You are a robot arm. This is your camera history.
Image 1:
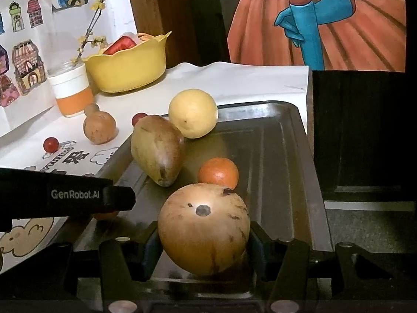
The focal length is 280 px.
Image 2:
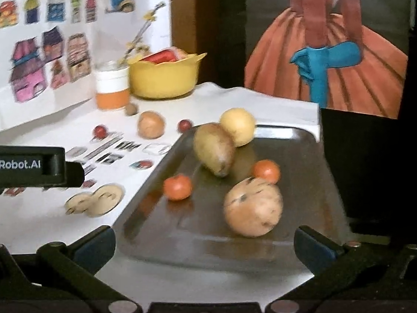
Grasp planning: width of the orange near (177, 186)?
The true width of the orange near (177, 186) is 32 mm.

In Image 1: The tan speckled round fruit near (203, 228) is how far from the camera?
Relative to the camera, the tan speckled round fruit near (203, 228) sits at a depth of 114 mm.

